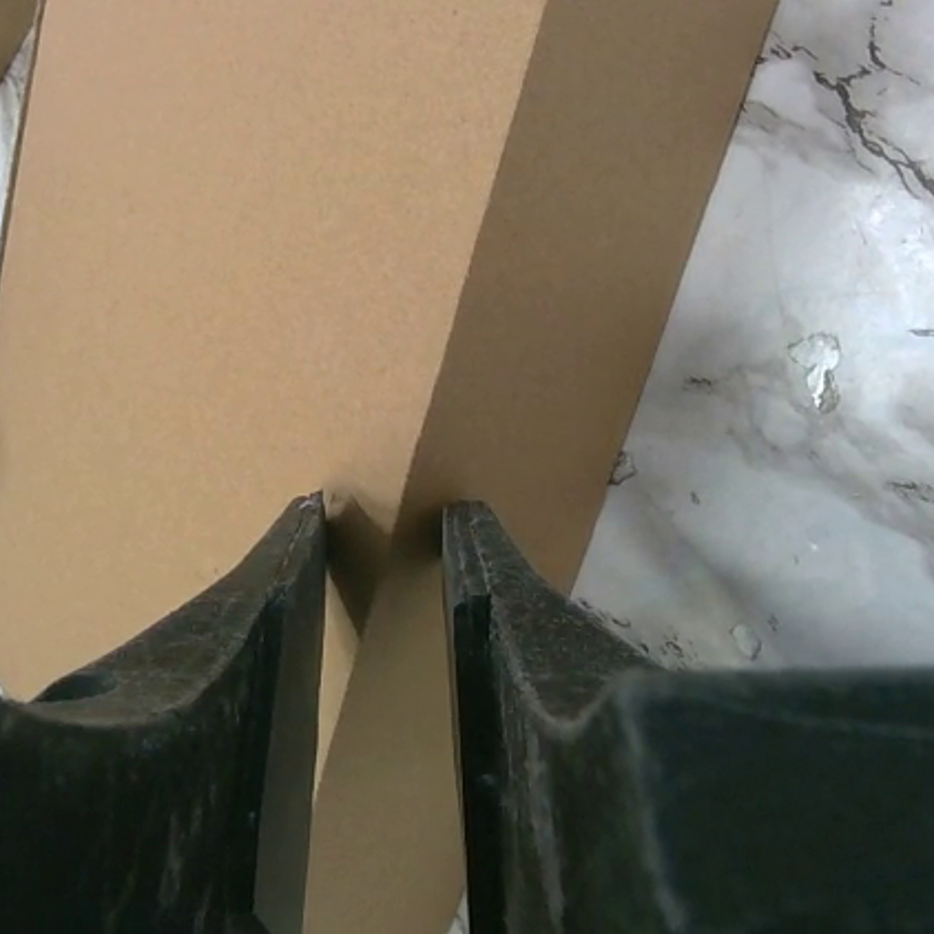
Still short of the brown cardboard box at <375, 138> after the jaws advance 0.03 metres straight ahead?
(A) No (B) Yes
B
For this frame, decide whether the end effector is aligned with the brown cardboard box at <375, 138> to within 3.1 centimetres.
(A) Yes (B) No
B
